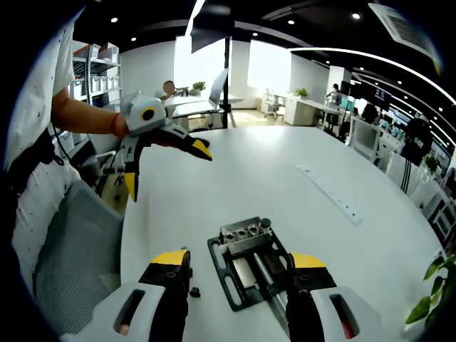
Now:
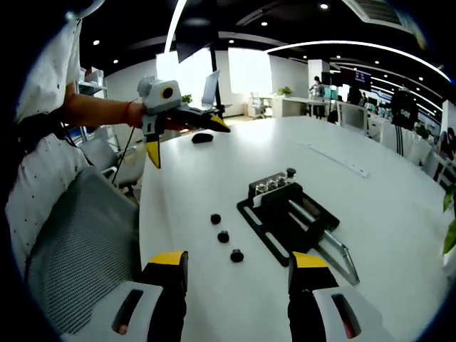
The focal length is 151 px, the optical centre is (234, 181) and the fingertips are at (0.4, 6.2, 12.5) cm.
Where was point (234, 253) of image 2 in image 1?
[193, 291]
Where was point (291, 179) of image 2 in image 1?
[265, 229]
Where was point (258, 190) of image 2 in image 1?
[226, 239]
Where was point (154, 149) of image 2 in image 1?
[131, 181]
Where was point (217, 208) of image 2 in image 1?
[189, 240]
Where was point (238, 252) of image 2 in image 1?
[196, 291]
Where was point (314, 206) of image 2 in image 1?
[279, 262]
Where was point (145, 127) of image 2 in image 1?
[126, 152]
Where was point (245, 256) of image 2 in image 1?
[202, 296]
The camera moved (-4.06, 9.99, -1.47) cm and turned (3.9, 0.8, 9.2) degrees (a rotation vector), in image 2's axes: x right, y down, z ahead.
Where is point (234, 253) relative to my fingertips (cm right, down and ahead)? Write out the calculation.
Same point in image 1: (193, 291)
Lens distortion: too large to triangulate
Depth by eye ≈ 19.0 cm
Right of the camera ≈ 0.0 cm
Down from the camera ≈ 9.8 cm
From the fingertips = (right, down, depth) - fingertips = (0.0, 9.8, 19.0) - (0.4, 6.2, 12.5) = (-0.4, 3.6, 6.5) cm
Between the fingers? no
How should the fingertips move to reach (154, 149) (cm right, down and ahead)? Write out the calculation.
Same point in image 1: (131, 181)
Lens distortion: too large to triangulate
Depth by eye ≈ 20.7 cm
Right of the camera ≈ -12.4 cm
Down from the camera ≈ -5.1 cm
From the fingertips = (right, down, depth) - fingertips = (-12.4, -5.1, 20.7) - (0.4, 6.2, 12.5) = (-12.8, -11.3, 8.2) cm
Between the fingers? no
